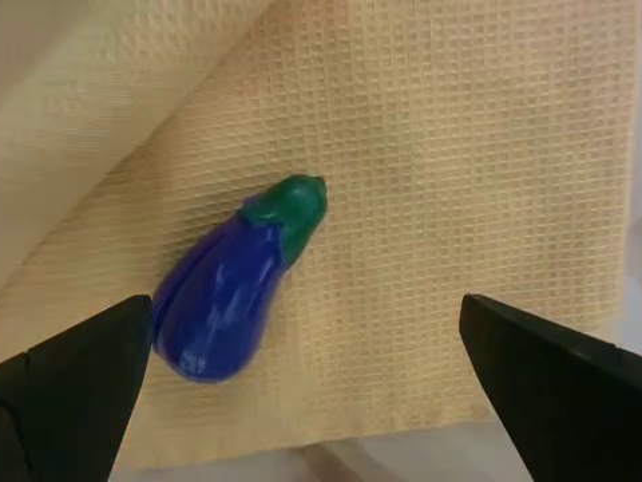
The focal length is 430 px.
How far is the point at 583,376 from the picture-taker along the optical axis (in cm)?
7.7

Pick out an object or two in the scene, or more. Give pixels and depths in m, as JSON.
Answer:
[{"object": "cloth", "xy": [455, 174], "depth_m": 0.157}, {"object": "eggplant", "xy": [232, 284], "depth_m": 0.124}]

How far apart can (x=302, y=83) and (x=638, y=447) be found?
0.12 m

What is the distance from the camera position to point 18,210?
11.5 cm

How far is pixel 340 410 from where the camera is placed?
0.17 metres

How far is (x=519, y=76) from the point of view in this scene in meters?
0.15

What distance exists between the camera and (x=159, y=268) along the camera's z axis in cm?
14.6

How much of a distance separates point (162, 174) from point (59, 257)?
0.04m

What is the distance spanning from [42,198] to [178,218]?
0.04 metres

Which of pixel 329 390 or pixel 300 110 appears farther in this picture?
pixel 329 390

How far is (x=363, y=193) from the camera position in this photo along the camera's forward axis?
6.02 inches

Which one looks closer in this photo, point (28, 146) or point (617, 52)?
point (28, 146)

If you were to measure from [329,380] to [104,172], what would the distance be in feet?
0.35

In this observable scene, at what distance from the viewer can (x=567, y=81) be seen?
15.5cm

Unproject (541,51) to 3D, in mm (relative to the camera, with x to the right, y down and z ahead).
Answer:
(73, -63, 152)

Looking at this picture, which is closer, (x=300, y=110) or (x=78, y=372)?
(x=78, y=372)

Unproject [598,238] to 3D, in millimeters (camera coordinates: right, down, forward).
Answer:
(101, -1, 169)

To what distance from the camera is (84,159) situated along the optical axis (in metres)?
0.12
